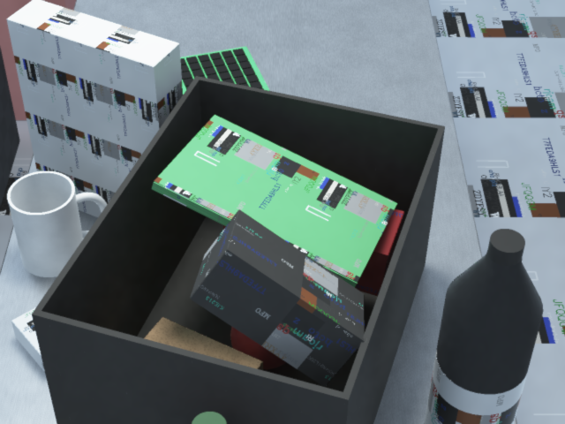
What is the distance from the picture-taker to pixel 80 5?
5.735ft

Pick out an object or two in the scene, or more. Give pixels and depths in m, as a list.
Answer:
- bottle (485, 338): 0.901 m
- mug (48, 229): 1.219 m

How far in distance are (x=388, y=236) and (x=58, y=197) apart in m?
0.433

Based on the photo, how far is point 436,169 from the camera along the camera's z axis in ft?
3.806

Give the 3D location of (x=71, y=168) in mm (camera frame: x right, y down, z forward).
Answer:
(-270, -56, 1314)

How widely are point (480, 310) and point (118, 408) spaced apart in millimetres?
359

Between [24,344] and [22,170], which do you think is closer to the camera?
[24,344]

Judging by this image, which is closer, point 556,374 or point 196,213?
point 196,213

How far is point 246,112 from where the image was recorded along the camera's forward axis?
1.218 m

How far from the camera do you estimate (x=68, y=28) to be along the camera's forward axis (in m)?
1.184

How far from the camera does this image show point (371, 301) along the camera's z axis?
1243mm

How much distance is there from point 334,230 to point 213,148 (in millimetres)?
163

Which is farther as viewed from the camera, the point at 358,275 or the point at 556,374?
the point at 556,374

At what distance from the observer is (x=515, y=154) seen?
2.662 m

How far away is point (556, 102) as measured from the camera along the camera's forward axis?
2833 millimetres

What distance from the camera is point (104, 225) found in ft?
3.391

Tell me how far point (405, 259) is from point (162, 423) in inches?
11.65

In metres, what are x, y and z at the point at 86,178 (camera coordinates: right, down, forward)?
(-0.251, -0.042, 1.313)
